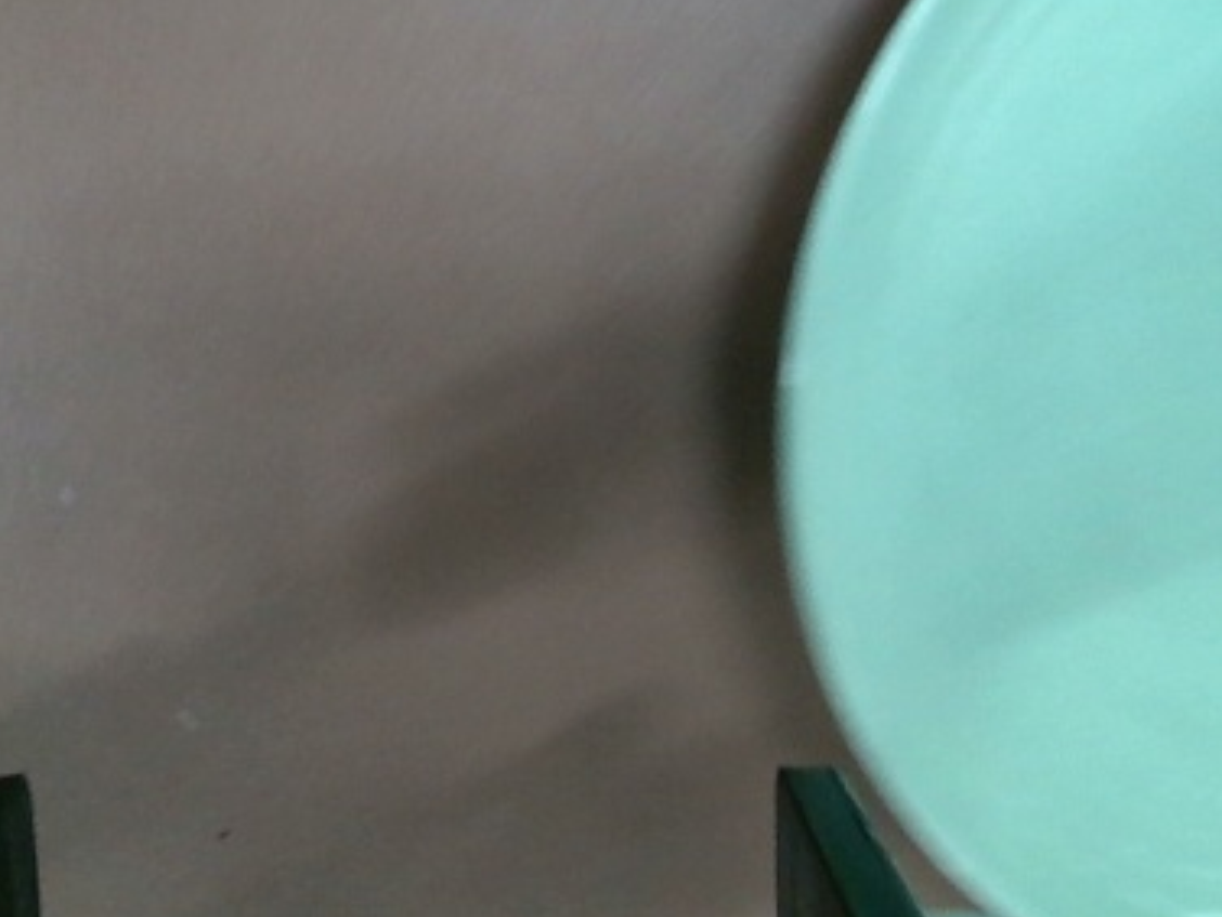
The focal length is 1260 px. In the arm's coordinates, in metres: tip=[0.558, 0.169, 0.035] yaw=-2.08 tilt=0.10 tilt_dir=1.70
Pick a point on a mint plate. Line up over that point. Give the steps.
Mint plate: at (1161, 365)
Going straight down, the gripper lands at: (438, 666)
Gap right in the picture ~ 0.108 m
Gap up in the picture ~ 0.050 m
Picture right, in the arm's axes = (cos(yaw), sin(yaw)) = (cos(-2.08), sin(-2.08)) = (-0.487, -0.873)
Picture up, in the arm's axes = (-sin(yaw), cos(yaw)) = (0.873, -0.487)
Move = gap right * picture right + gap up * picture up = 0.108 * (-0.487, -0.873) + 0.050 * (0.873, -0.487) = (-0.009, -0.119) m
Goal = tip + move = (0.558, 0.169) + (-0.009, -0.119) = (0.549, 0.050) m
Length of the move = sqrt((-0.009)**2 + (-0.119)**2) = 0.119 m
Already lined up (within 0.02 m)? 0.119 >= 0.02, so no
